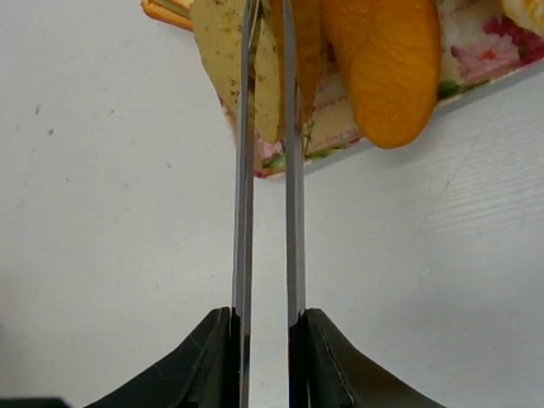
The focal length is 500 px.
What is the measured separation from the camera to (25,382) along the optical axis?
438 millimetres

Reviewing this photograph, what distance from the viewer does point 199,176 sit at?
0.372 m

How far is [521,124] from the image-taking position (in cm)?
28.3

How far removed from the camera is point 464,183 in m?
0.294

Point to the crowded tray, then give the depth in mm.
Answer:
[491, 58], 289 mm

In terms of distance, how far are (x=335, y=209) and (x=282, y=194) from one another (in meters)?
0.039

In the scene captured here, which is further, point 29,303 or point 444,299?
point 29,303

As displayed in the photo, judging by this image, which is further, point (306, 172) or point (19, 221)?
point (19, 221)

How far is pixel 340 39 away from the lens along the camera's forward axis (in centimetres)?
28.2

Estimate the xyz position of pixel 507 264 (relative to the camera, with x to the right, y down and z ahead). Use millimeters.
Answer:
(134, 34, 281)

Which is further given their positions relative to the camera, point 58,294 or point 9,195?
point 9,195

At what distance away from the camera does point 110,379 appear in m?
0.397

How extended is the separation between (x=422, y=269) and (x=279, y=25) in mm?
188

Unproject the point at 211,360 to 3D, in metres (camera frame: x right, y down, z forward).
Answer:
(-0.012, 0.031, 0.097)

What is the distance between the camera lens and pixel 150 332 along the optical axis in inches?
15.07

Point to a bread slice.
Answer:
[218, 15]

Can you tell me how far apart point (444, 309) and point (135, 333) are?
0.772 ft

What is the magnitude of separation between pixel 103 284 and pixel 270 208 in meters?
0.163

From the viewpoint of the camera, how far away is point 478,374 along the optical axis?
283 millimetres
